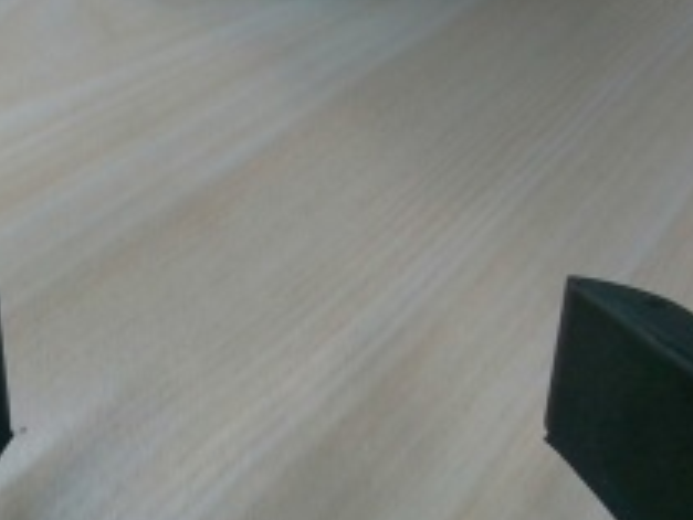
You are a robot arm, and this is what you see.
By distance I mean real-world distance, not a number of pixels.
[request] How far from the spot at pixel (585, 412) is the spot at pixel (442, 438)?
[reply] 5 centimetres
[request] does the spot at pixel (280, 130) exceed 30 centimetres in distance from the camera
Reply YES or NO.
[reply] NO
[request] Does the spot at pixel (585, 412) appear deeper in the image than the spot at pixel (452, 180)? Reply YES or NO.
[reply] NO
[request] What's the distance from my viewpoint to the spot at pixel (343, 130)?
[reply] 18 centimetres
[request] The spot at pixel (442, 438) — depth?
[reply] 14 centimetres
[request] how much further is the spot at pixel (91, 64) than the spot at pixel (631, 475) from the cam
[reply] 9 centimetres
